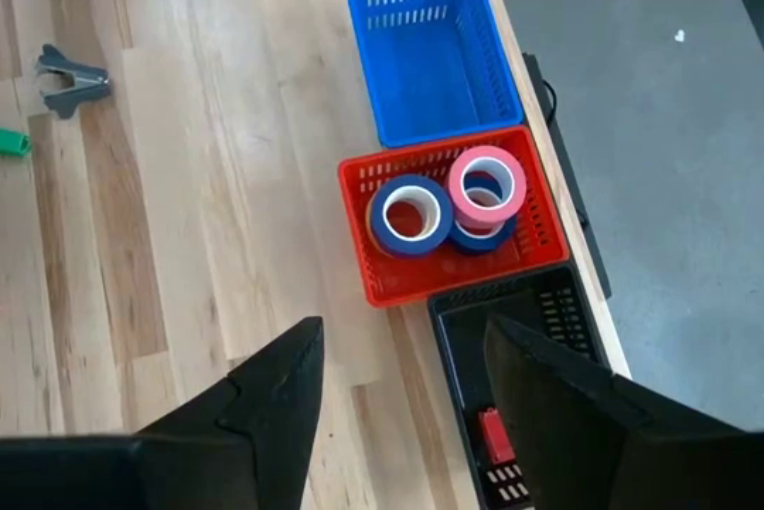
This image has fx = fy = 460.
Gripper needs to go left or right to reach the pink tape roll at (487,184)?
Right, judging by the image.
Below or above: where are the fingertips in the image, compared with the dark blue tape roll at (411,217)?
The fingertips appear below the dark blue tape roll at (411,217) in the image.
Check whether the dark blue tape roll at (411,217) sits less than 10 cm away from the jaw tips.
nope
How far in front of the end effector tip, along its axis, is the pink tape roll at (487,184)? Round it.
Approx. 28 cm.
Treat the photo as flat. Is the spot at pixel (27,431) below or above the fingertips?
In the photo, the spot at pixel (27,431) is below the fingertips.
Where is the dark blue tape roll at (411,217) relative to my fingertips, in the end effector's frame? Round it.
The gripper should go 3 cm right, 5 cm down and 28 cm forward.
